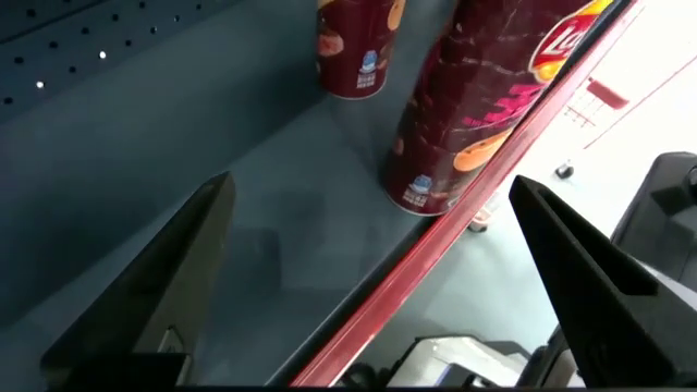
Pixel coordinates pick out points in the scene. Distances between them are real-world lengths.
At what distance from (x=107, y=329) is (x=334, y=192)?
21.3 centimetres

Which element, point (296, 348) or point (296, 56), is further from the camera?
point (296, 56)

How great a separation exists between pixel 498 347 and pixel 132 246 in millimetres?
967

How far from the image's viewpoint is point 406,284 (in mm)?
266

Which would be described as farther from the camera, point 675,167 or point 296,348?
point 675,167

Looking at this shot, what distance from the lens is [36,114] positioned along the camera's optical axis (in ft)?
0.919

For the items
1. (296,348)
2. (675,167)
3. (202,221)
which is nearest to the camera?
(202,221)

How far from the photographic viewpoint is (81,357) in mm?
63

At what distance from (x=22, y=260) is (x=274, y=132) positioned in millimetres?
191

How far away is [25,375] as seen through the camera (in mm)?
201

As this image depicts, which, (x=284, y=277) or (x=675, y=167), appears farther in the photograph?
(x=675, y=167)

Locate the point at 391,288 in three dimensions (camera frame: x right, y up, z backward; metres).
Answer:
(0.031, -0.060, -0.249)

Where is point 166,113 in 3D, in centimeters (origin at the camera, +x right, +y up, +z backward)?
(-15.1, 7.4, -29.5)

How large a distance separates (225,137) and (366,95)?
12.8cm

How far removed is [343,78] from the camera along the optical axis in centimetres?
30.4

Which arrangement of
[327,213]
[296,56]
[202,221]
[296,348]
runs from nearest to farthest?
[202,221] < [296,348] < [327,213] < [296,56]

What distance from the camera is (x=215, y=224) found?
104 millimetres

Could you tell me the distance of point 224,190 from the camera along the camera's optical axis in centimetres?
11.2

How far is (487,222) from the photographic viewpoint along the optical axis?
1.407m

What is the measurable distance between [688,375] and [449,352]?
0.931m

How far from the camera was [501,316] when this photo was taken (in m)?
1.285

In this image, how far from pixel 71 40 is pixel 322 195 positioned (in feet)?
0.750

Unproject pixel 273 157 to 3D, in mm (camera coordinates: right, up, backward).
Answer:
(-58, 36, -284)
